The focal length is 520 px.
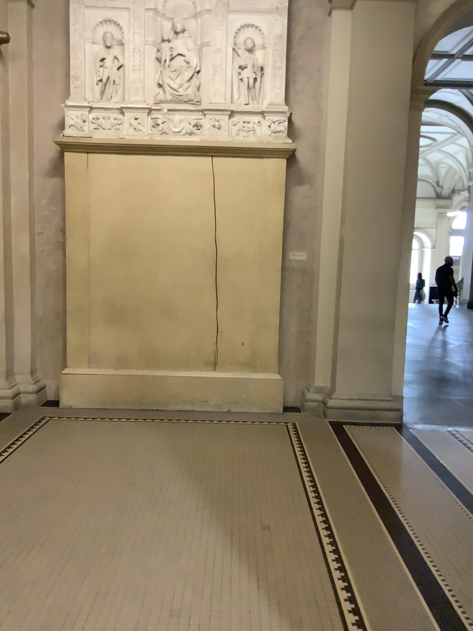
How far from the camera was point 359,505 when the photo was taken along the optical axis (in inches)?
131

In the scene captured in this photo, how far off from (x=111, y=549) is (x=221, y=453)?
1469mm

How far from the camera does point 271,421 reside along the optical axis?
493 centimetres

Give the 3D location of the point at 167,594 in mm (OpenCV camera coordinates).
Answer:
(-317, 1330, 2438)

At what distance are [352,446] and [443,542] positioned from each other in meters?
1.45

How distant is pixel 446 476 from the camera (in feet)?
12.4

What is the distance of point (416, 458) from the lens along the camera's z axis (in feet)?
13.5

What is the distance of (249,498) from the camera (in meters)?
3.40

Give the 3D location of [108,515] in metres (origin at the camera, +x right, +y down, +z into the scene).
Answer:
(-0.76, 1.23, 3.12)

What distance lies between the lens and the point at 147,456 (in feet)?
13.2

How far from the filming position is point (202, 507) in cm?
325

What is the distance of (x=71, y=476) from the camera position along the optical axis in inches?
143

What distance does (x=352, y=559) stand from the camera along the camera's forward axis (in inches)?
107

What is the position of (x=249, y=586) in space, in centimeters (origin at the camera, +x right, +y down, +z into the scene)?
(6, 133, 250)

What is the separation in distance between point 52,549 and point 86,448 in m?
1.41
